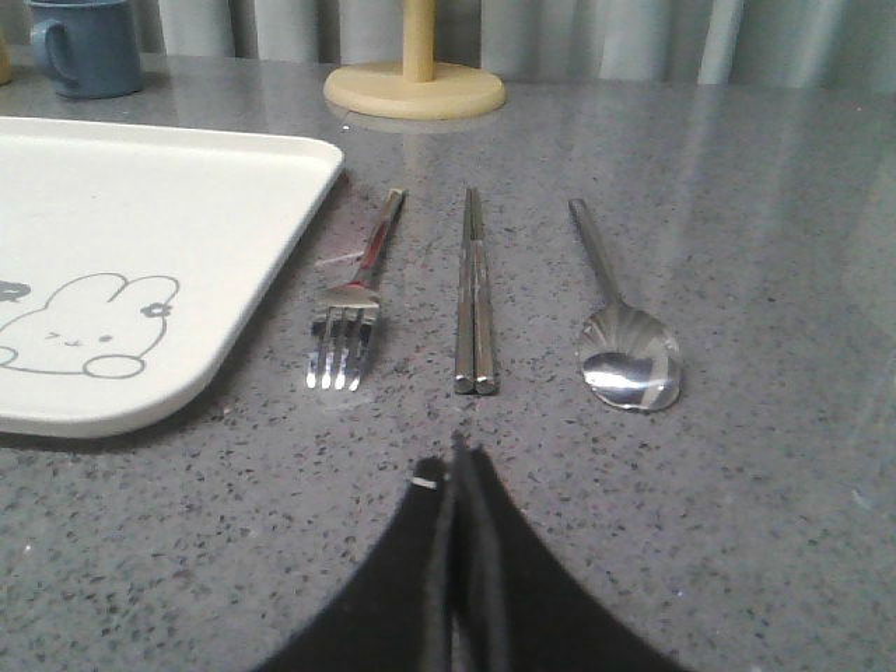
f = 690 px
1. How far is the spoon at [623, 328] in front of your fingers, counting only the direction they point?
14.8 centimeters.
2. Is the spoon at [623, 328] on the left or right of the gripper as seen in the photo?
Easy: right.
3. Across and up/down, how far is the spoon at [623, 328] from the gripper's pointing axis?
You'd move 6.5 centimeters right and 2.5 centimeters down.
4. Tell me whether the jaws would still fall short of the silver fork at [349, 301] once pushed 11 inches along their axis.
No.
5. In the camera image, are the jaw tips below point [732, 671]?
No.
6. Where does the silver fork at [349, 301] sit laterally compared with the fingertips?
From here, 4.0 centimeters left.
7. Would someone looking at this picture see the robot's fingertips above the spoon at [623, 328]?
No.
